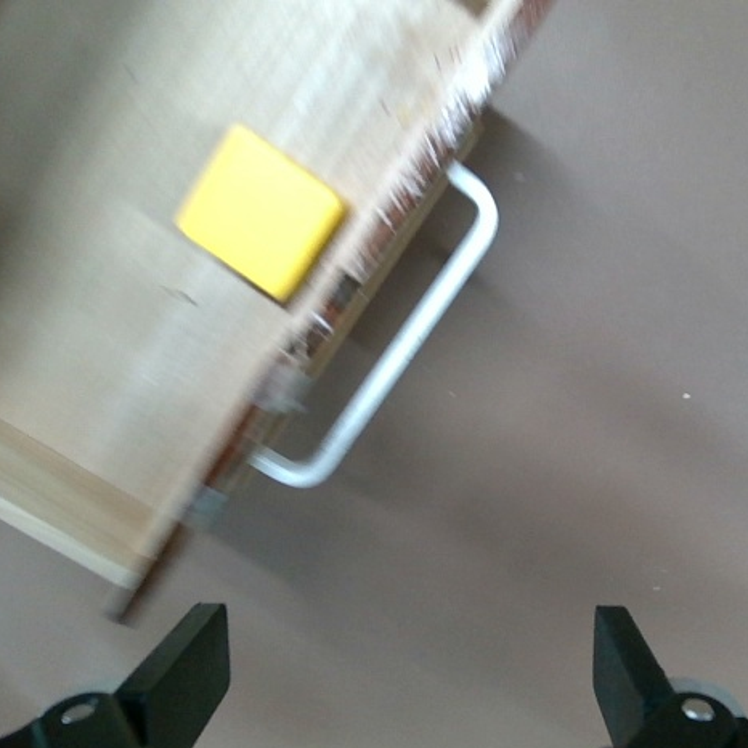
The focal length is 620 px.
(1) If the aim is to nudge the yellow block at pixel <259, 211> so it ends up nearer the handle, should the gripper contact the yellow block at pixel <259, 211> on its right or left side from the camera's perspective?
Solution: Left
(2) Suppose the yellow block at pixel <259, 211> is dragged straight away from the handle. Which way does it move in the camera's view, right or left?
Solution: Left
